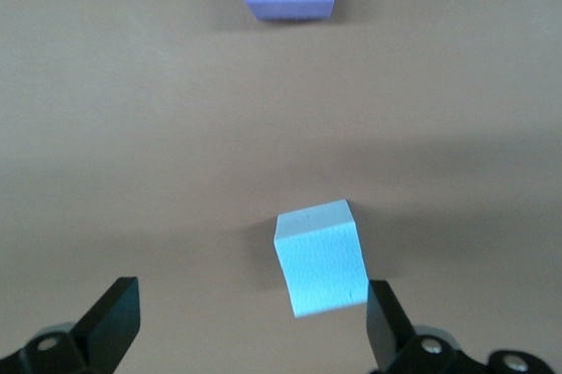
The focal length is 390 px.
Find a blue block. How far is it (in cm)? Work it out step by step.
Pixel: (321, 258)
Edge pixels: (309, 208), (332, 310)
Size in the image = sqrt((332 - 309)^2 + (310 - 208)^2) = 105 px
True size: about 8.0 cm
Depth = focal length * true size / size in the image = 390 * 8.0 / 105 = 29.7 cm
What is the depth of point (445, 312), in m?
0.342
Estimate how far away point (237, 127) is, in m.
0.326
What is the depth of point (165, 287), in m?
0.349
